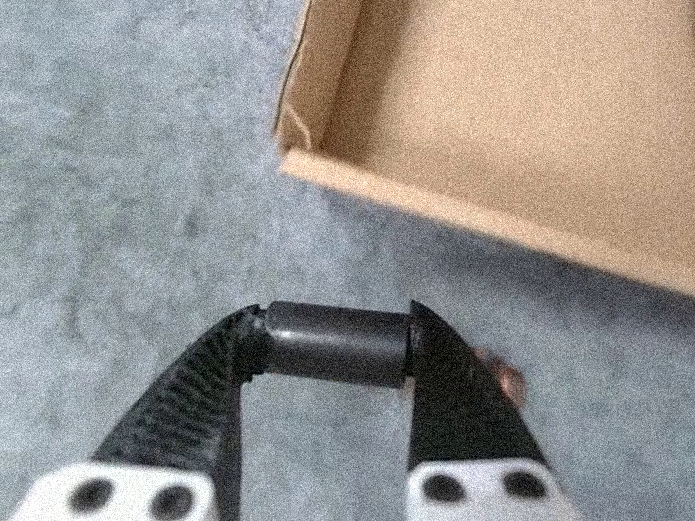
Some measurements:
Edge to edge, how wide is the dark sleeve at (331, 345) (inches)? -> 0.7in
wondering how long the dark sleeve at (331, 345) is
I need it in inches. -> 1.2in
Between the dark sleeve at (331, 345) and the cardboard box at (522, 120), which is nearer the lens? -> The dark sleeve
